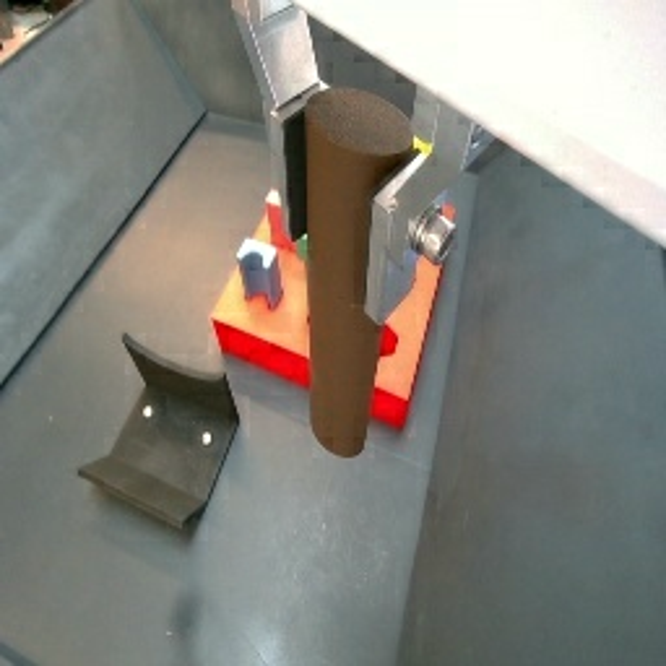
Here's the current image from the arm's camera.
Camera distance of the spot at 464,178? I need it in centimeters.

62.9

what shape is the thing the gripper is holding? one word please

cylinder

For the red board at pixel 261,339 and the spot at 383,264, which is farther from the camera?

red board at pixel 261,339

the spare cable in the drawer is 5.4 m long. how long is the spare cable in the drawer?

the spare cable is 5.4 m long.

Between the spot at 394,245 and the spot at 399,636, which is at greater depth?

spot at 399,636

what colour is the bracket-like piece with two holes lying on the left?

black or very dark grey

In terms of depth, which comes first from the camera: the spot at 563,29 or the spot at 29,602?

spot at 563,29

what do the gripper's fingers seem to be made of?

they seem to be made of metal.

